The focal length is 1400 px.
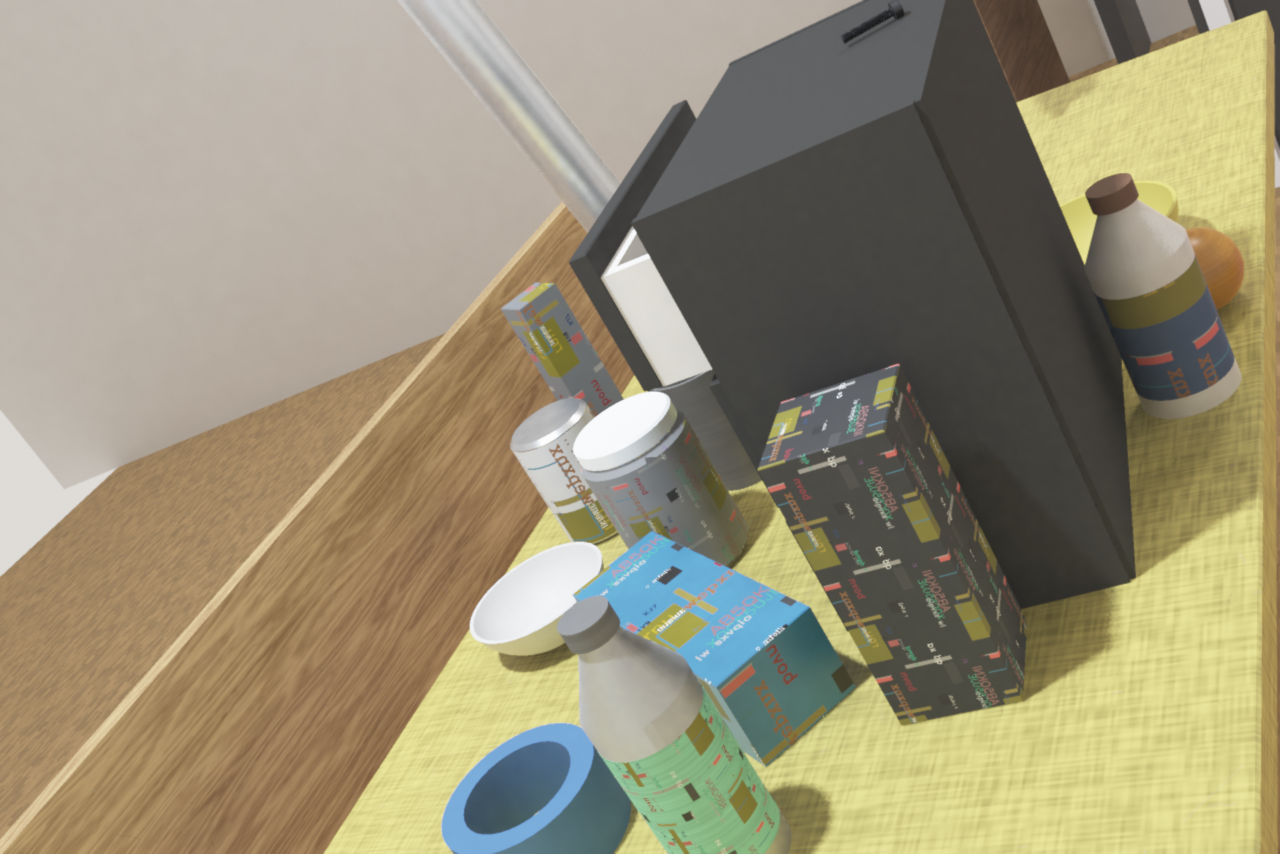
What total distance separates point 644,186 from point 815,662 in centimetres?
31.8

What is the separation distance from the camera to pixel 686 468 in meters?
1.021

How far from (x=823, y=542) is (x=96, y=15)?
183.25 inches

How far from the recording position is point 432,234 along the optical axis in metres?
4.856

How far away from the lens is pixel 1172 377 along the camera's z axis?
2.987 feet

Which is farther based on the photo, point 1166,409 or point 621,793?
point 1166,409

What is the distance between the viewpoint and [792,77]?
868 millimetres

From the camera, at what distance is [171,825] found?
109.9 cm

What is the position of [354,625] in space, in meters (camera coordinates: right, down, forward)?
(-0.266, 0.185, 1.307)

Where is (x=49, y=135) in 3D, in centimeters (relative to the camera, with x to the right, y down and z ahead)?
(-212.5, -104.9, 503.9)

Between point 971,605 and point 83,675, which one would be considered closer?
point 971,605

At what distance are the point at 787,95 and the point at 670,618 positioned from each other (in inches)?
13.16

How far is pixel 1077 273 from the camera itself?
3.168ft

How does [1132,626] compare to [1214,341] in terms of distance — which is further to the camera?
[1214,341]

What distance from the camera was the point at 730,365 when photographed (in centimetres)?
80.1

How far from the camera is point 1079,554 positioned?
811mm

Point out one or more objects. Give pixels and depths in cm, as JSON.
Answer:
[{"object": "can", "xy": [562, 469], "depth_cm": 116.1}]

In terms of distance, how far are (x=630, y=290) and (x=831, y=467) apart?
16.5 cm
